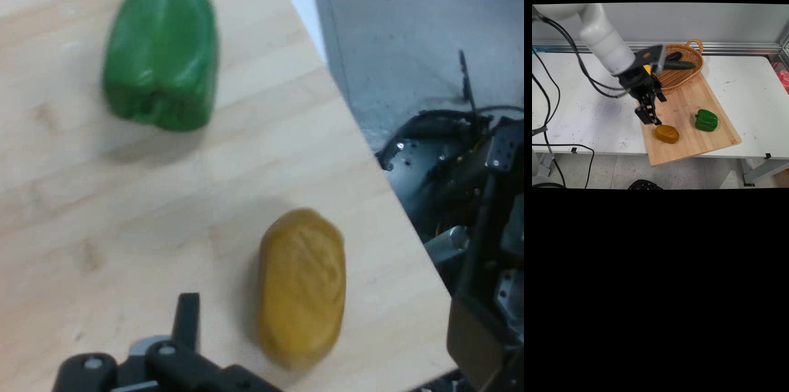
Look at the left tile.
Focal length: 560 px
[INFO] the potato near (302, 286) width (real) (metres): 0.046
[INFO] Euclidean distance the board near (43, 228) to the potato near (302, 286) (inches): 6.5
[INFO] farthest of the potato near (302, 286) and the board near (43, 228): board
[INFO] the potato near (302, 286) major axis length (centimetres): 9.1
